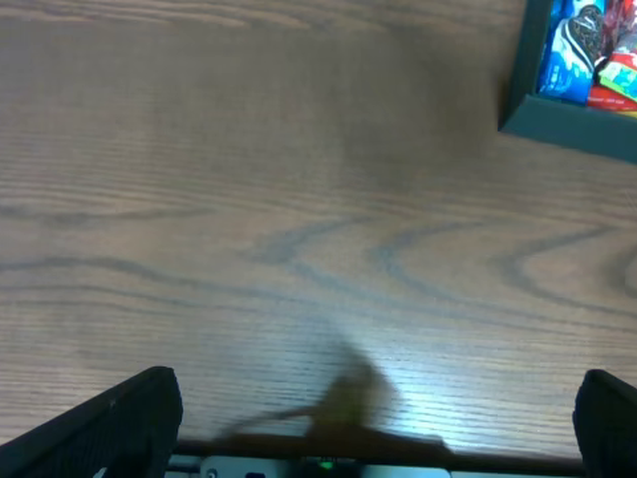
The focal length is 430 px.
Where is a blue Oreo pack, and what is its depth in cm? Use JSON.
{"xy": [575, 44], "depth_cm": 31.1}
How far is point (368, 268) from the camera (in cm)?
38.4
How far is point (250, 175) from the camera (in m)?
0.395
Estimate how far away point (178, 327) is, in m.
0.382
